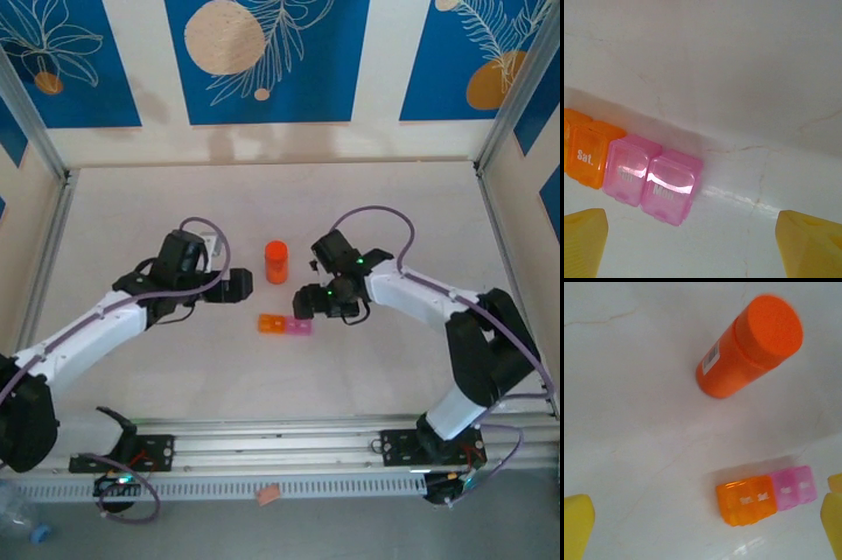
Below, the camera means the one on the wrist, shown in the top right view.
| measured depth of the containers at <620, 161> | 14 cm |
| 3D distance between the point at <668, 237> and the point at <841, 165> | 12 cm |
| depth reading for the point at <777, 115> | 13 cm |
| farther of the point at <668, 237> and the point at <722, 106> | the point at <668, 237> |
